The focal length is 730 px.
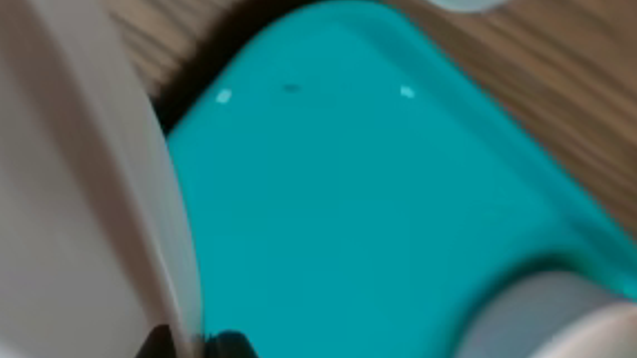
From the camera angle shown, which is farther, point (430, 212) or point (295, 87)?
point (430, 212)

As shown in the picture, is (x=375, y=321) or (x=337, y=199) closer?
(x=337, y=199)

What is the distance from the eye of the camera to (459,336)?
0.445 m

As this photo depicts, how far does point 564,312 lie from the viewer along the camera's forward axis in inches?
16.09

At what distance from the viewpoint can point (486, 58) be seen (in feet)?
1.084

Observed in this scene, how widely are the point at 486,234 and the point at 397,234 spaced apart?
0.060 m

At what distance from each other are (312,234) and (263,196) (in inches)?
1.53

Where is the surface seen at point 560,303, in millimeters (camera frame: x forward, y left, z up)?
(414, -124, -64)

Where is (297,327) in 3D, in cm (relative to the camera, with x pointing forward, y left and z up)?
(36.9, 1.2, -7.3)

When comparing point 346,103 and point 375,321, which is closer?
point 346,103

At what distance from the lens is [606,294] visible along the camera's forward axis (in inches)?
16.78

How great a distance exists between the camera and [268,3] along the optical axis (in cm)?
25.9

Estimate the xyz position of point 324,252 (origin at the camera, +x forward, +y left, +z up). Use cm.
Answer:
(34.6, -0.1, -3.4)

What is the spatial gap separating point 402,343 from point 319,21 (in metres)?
0.218

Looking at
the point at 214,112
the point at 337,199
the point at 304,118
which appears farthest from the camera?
the point at 337,199

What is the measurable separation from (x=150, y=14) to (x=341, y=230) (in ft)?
0.485

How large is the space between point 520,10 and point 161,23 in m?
0.163

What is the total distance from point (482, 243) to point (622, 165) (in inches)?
3.74

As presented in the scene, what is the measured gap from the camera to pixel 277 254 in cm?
33.2

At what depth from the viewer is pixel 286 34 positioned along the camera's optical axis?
263 millimetres

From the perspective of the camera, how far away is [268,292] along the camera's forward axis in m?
0.344

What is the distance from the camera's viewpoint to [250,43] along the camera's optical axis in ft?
0.846

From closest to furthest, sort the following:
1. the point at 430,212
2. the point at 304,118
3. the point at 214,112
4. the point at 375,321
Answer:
the point at 214,112
the point at 304,118
the point at 430,212
the point at 375,321
